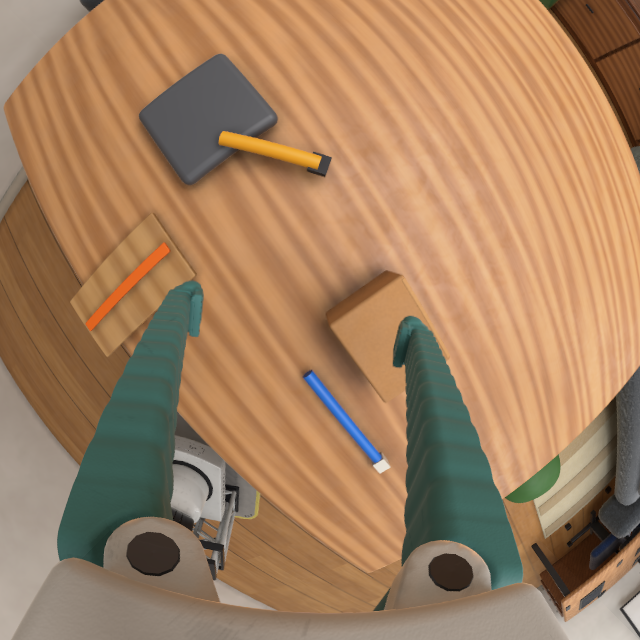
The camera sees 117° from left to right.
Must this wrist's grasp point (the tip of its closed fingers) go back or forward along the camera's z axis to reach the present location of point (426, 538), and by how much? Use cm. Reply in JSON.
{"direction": "back", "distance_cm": 24.1}

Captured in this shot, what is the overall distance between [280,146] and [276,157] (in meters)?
0.018

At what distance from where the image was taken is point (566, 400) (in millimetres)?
613

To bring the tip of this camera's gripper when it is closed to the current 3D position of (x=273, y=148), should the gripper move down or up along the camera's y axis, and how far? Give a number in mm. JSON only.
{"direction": "up", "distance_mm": 256}

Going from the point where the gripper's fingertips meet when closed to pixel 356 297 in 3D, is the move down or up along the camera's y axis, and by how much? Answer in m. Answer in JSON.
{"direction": "up", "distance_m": 0.036}

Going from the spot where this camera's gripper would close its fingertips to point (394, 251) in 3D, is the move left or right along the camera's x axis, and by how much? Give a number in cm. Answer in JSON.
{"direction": "right", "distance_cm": 14.5}

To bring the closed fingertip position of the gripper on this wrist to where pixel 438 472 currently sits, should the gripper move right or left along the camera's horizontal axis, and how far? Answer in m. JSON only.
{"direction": "right", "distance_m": 0.055}

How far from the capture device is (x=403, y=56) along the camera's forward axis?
0.421 m

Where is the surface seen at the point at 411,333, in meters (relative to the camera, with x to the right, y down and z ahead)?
(0.083, 0.012, 0.275)

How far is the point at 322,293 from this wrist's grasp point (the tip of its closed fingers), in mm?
222

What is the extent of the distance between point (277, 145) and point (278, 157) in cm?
1.9

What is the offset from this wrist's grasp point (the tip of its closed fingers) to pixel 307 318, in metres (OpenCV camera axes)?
(-0.002, -0.004, 0.225)

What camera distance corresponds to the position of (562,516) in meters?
1.797

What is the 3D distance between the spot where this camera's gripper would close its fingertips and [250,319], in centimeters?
24.1

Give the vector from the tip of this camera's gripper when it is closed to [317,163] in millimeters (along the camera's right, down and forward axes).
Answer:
(16, -232, 119)

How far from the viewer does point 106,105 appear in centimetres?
40.7

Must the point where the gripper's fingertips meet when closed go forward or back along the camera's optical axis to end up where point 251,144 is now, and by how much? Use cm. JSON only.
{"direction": "forward", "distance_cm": 10.6}

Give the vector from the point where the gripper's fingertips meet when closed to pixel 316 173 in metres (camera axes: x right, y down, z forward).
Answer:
(0.014, -0.225, 0.139)

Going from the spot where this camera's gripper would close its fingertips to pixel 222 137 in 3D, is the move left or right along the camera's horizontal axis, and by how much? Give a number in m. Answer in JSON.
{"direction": "left", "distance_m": 0.129}

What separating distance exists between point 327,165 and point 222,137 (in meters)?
0.168
